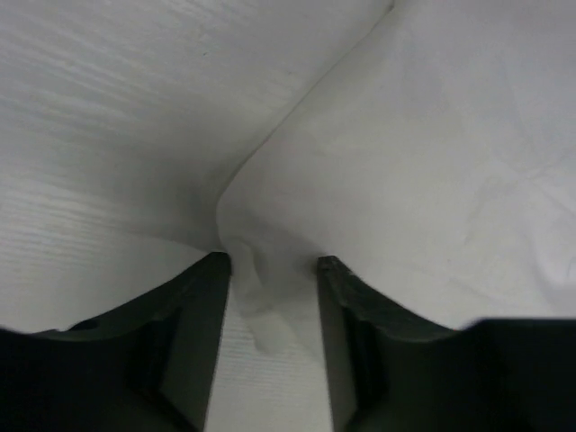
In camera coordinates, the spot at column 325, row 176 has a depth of 6.1 in.
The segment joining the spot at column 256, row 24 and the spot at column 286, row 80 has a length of 0.9 in.
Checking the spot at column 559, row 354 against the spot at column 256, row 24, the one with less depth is the spot at column 559, row 354.
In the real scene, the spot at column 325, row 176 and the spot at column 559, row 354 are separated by 5.0 in, point to point.
